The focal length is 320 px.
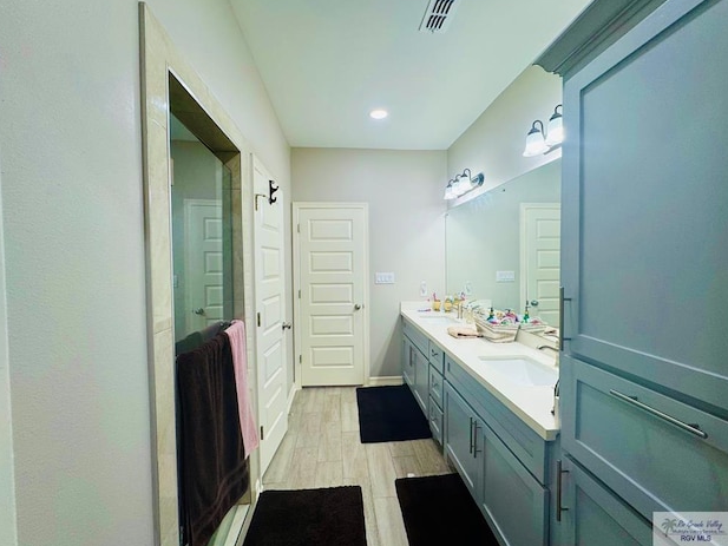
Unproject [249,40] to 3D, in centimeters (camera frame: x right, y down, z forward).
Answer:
(-65, -131, 177)

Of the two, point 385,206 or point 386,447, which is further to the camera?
point 385,206

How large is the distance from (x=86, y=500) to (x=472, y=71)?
102 inches

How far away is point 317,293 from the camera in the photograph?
3.51m

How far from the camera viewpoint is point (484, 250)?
277cm

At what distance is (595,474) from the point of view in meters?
0.93

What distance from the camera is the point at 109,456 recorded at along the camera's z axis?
681 mm

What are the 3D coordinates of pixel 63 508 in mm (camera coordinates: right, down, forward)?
(-534, 419, 564)

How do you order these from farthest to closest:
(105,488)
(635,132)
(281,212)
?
(281,212) > (635,132) > (105,488)

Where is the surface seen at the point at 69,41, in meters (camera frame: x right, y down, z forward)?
(-0.56, -0.44, 0.59)

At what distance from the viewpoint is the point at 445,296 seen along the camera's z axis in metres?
3.59

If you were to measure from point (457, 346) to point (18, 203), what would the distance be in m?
2.03

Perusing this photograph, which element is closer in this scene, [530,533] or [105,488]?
[105,488]

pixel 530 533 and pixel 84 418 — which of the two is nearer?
pixel 84 418

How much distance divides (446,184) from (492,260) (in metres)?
1.34

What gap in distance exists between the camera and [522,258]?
7.13 feet

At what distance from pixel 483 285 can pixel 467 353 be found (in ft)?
3.42

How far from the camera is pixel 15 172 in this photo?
19.3 inches

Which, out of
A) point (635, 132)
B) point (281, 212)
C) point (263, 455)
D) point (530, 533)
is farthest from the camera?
point (281, 212)

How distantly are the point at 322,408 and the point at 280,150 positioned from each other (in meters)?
2.47

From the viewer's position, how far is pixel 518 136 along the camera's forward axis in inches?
86.5

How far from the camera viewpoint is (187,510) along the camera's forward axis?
1117 millimetres

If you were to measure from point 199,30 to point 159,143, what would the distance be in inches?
24.7
